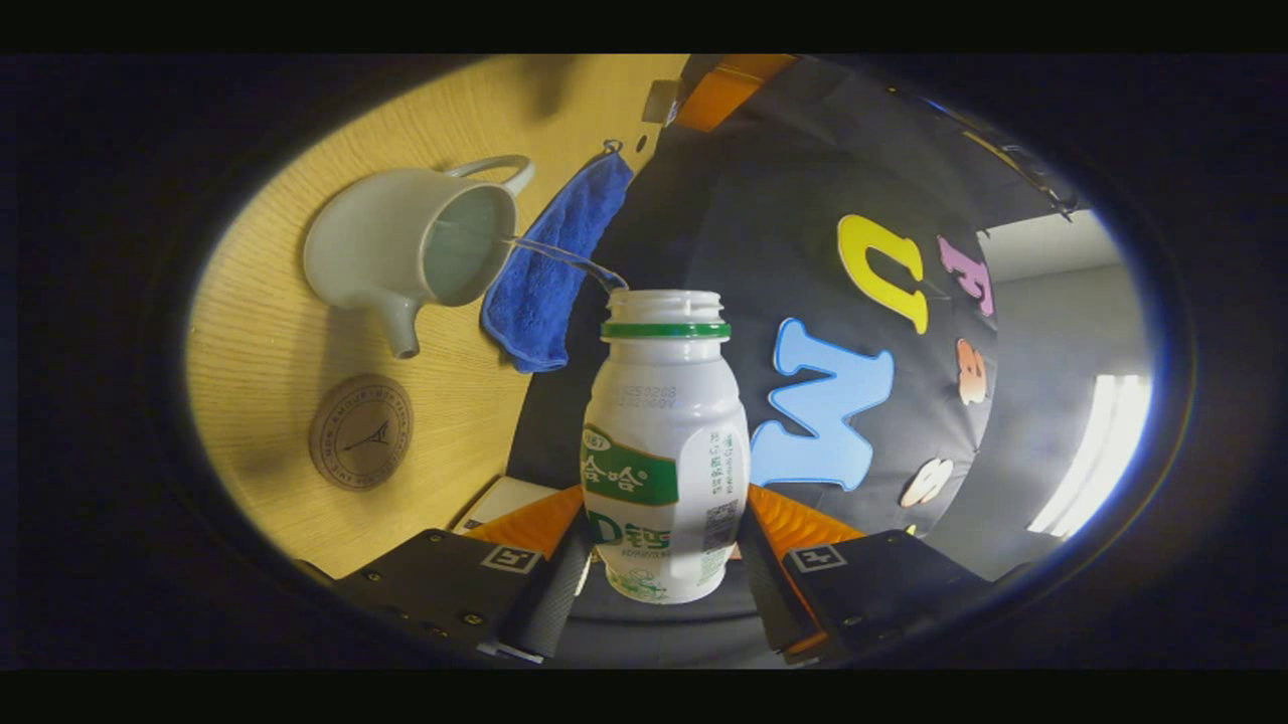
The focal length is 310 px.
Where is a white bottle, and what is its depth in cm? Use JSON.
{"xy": [664, 433], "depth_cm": 8.7}
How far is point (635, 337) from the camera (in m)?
0.089
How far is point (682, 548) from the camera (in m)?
0.099
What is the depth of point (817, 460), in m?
0.493
